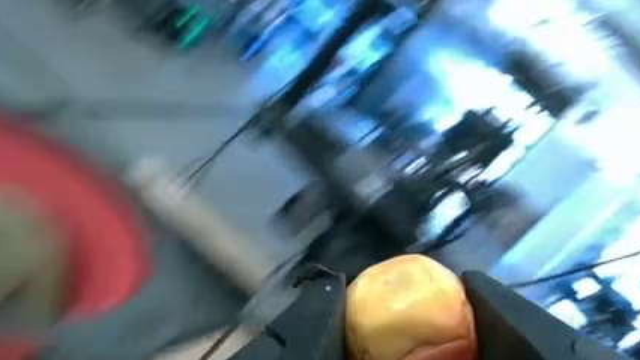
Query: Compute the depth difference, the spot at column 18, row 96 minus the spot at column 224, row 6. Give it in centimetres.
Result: -209
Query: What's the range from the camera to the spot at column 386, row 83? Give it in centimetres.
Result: 107
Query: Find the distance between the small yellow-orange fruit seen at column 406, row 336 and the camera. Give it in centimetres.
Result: 8
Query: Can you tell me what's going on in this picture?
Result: A dark gripper holds a round, fruit-like object in front of a tilted, motion-blurred room with equipment and cables.
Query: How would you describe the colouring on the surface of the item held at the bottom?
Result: Mottled yellow-orange with reddish patches
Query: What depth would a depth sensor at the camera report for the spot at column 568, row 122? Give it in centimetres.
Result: 382
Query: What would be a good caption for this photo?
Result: A gripper on the move with a firm hold on its round prize.
